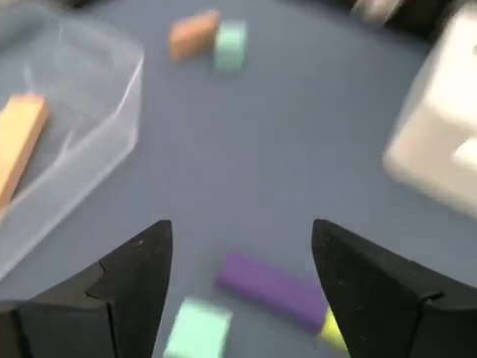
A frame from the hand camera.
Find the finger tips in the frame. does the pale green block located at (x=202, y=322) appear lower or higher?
lower

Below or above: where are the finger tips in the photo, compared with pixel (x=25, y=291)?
above

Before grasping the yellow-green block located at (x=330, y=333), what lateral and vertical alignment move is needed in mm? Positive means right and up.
[+65, -106]

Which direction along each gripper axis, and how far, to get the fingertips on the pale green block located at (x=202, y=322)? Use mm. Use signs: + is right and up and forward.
[-17, -93, +60]

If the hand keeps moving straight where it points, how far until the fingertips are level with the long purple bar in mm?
75

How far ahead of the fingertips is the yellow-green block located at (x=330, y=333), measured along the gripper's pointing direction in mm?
63

